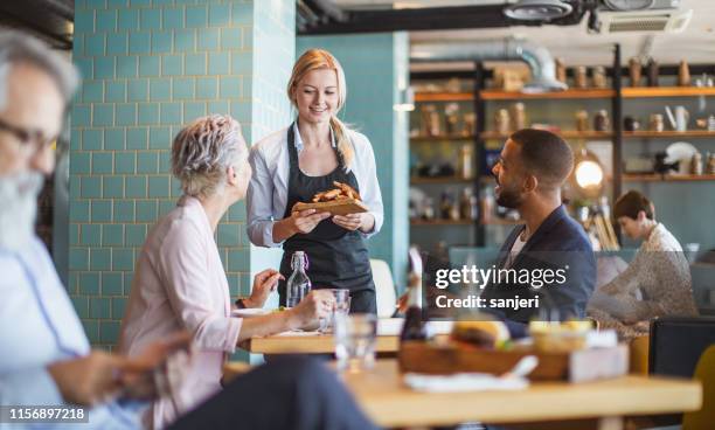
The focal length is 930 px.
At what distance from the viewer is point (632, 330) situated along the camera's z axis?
202 inches

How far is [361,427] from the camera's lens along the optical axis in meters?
1.58

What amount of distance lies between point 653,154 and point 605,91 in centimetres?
96

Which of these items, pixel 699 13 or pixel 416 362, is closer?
pixel 416 362

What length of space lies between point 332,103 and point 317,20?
3.80 meters

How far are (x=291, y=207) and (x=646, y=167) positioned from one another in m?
7.49

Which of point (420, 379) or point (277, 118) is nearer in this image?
point (420, 379)

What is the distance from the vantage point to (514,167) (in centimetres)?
346

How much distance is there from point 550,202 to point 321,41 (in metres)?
5.11

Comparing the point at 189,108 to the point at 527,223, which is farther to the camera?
the point at 189,108

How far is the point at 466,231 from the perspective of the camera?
10.9 meters

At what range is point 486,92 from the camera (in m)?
10.6

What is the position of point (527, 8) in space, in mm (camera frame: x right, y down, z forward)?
(1193, -1448, 6555)

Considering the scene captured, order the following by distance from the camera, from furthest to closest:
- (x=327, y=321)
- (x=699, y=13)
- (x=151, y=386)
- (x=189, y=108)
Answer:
(x=699, y=13) → (x=189, y=108) → (x=327, y=321) → (x=151, y=386)

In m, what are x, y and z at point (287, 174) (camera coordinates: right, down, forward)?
(-0.29, -0.17, 3.85)

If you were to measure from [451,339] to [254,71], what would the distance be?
3.39 meters

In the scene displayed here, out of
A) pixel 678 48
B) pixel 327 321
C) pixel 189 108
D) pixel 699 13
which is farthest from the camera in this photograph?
pixel 678 48

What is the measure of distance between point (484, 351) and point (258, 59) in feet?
11.8

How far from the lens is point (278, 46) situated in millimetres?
5555

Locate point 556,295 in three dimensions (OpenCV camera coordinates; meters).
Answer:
(0.67, 0.27, 3.14)

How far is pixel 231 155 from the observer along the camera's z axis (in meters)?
2.84

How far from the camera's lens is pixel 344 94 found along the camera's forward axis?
3861mm

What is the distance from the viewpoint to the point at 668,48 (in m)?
10.1
